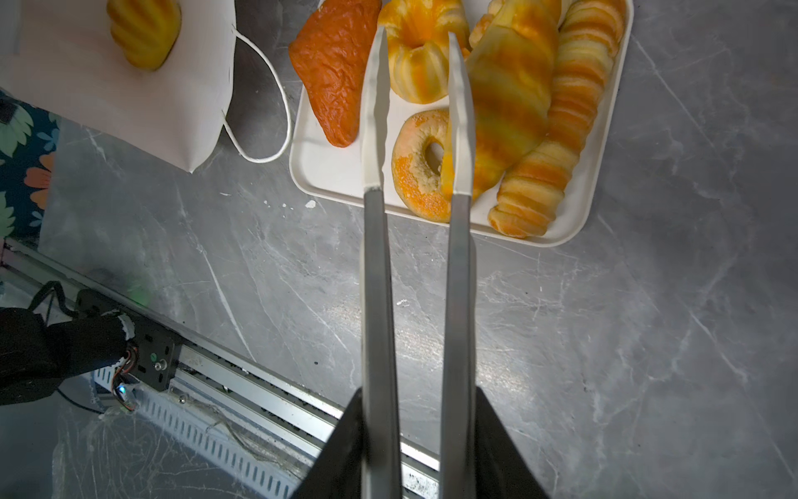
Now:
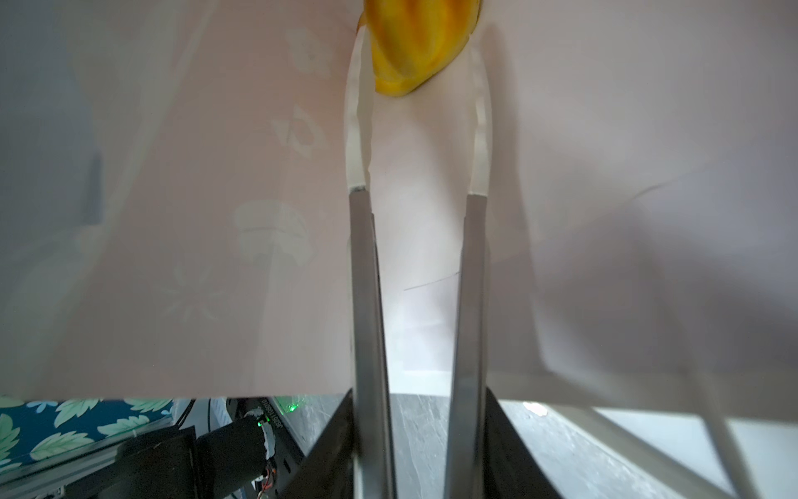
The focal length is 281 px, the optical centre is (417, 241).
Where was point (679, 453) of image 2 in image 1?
[358, 193]
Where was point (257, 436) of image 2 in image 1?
[115, 323]
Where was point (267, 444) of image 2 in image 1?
[126, 328]
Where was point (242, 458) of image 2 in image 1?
[99, 338]
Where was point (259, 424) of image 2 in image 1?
[117, 317]
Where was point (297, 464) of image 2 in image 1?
[159, 333]
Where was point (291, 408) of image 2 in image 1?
[149, 299]
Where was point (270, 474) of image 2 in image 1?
[132, 353]
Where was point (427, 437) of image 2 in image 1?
[258, 253]
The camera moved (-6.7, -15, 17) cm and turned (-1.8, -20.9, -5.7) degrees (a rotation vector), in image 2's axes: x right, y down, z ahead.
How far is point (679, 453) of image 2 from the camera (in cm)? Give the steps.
In image 1: (358, 193)
Lens distortion: small, but non-square pixels can throw off triangulation
Depth ≈ 12.9 cm
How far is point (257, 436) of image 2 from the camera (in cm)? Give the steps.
In image 1: (115, 323)
Lens distortion: small, but non-square pixels can throw off triangulation
Depth ≈ 31.0 cm
